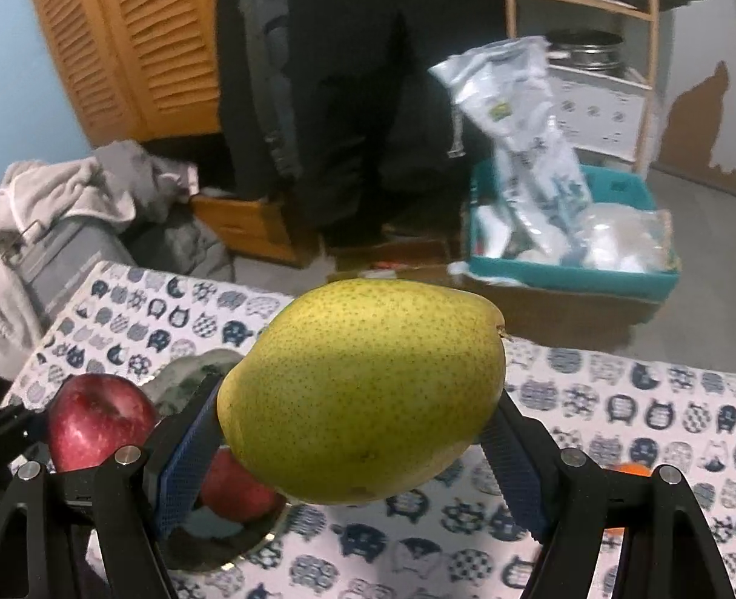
Query: depth check: the surface at 192,585 vs the surface at 72,182, which is farther
Result: the surface at 72,182
Query: Relative to the surface at 471,508, how far back does the surface at 427,110 sit, in cm?
Result: 24.9 centimetres
Query: Distance of the surface at 382,563 from the lens, in cm?
Result: 26.0 centimetres
Query: How far away from the viewer does the surface at 169,65 sit, in cm?
Result: 63.7 centimetres
Query: What depth would a depth sensor at the camera report for the surface at 321,143, in cm?
Result: 54.7 centimetres
Query: Estimate the real-world distance between the surface at 321,143 and the surface at 72,182. Measure in cm.
Result: 48.9 centimetres
Query: How distant is the surface at 382,563 from the surface at 427,110, in cm?
Result: 59.9 centimetres
